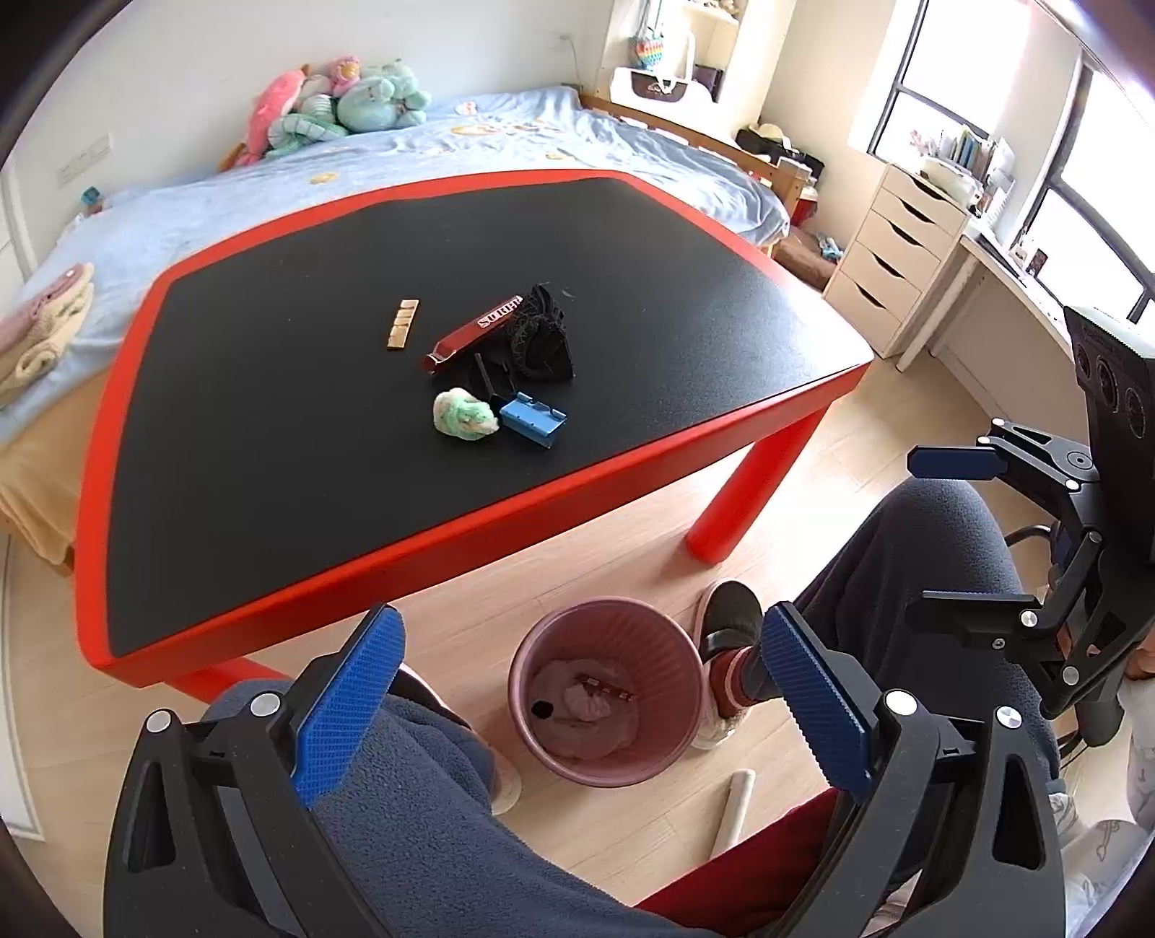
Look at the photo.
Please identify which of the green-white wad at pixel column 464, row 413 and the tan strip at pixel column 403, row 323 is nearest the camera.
green-white wad
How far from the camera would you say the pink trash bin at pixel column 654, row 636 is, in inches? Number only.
19.6
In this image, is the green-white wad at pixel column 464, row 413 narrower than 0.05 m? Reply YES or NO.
YES
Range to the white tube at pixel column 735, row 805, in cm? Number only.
50.3
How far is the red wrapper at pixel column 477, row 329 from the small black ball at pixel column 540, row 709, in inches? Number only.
19.8
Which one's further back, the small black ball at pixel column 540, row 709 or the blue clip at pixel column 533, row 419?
small black ball
